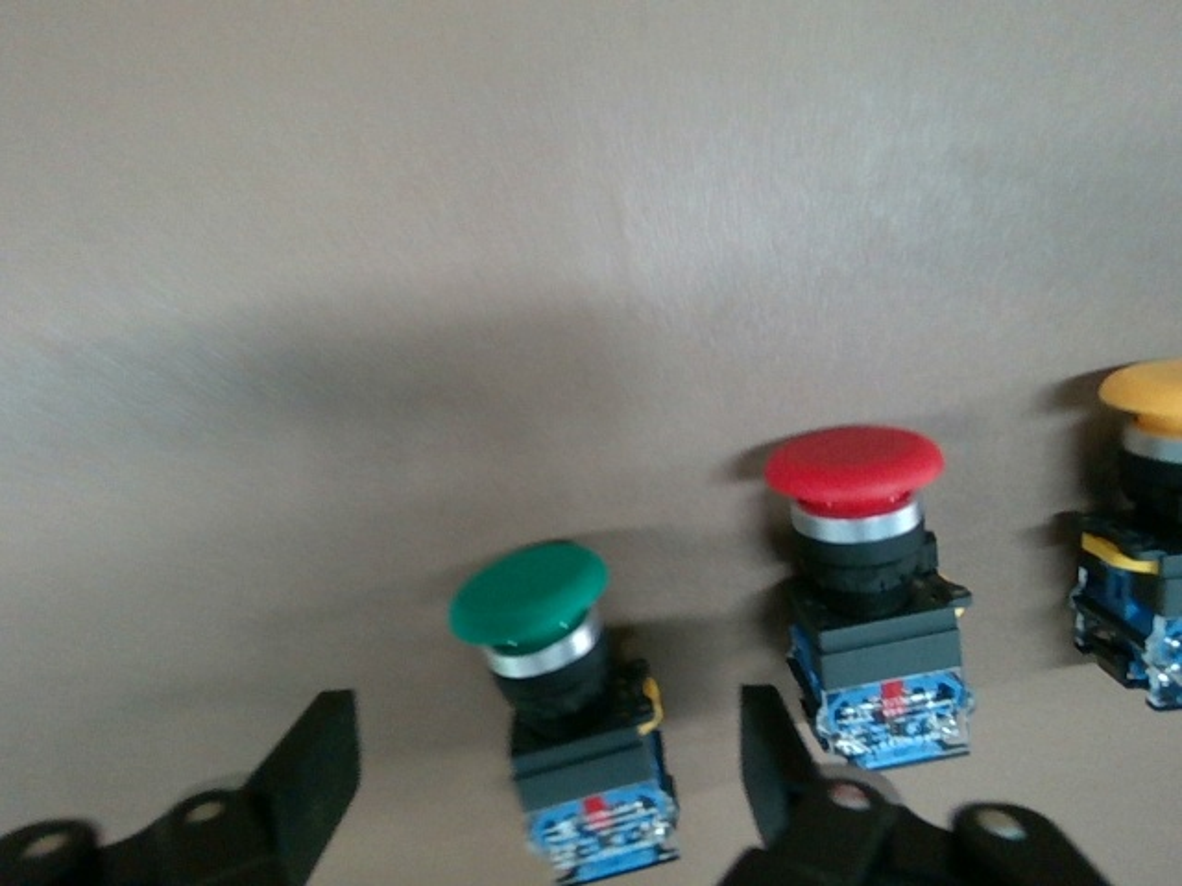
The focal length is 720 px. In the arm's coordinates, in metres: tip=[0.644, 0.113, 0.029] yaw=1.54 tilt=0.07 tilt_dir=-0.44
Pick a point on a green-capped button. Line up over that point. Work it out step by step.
Green-capped button: pixel (529, 595)
Where the gripper would land: (548, 703)
Error right in the picture ≈ -0.004 m
Error up in the picture ≈ 0.025 m
Picture right, in the arm's axes = (cos(yaw), sin(yaw)) = (cos(1.54), sin(1.54)) = (0.031, 1.000)
Picture up, in the arm's axes = (-sin(yaw), cos(yaw)) = (-1.000, 0.031)
Move = error right · picture right + error up · picture up = -0.004 · (0.031, 1.000) + 0.025 · (-1.000, 0.031) = (-0.025, -0.003) m
Target = tip + move = (0.644, 0.113) + (-0.025, -0.003) = (0.619, 0.110) m
Distance to move = √((-0.025)² + (-0.003)²) = 0.025 m
Lined up before the move (within 0.02 m)? 0.025 ≥ 0.02, so no
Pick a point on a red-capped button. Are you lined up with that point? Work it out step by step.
Red-capped button: pixel (856, 469)
Where the gripper would land: (548, 703)
Error right in the picture ≈ 0.069 m
Error up in the picture ≈ 0.054 m
Picture right, in the arm's axes = (cos(yaw), sin(yaw)) = (cos(1.54), sin(1.54)) = (0.031, 1.000)
Picture up, in the arm's axes = (-sin(yaw), cos(yaw)) = (-1.000, 0.031)
Move = error right · picture right + error up · picture up = 0.069 · (0.031, 1.000) + 0.054 · (-1.000, 0.031) = (-0.052, 0.071) m
Target = tip + move = (0.644, 0.113) + (-0.052, 0.071) = (0.592, 0.184) m
Distance to move = √((-0.052)² + 0.071²) = 0.088 m
Lined up (within 0.02 m)? 0.088 ≥ 0.02, so no
